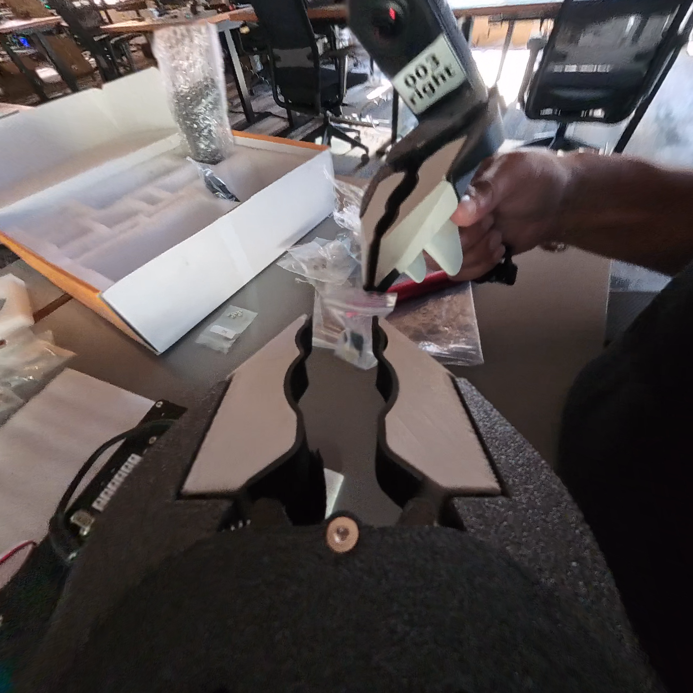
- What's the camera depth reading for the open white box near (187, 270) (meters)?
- About 0.294 m
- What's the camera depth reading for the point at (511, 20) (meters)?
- About 1.533 m
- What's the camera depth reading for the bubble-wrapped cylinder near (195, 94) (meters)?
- About 0.416 m
